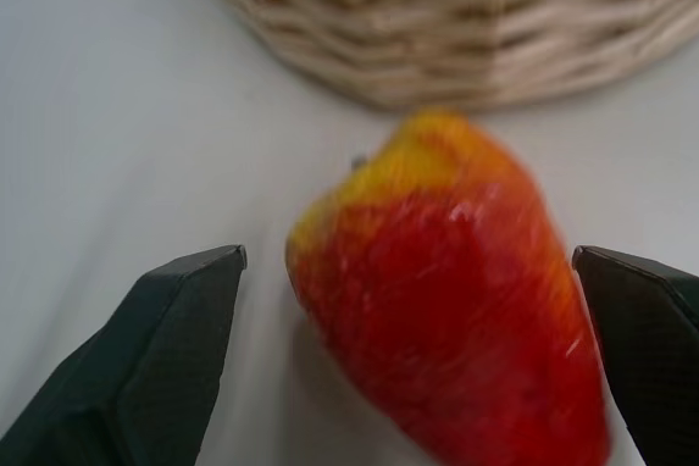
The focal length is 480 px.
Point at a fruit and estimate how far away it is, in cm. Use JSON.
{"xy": [464, 328], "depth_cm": 7.3}
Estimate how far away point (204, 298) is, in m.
0.081
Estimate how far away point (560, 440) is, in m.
0.082
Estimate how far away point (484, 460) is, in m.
0.081
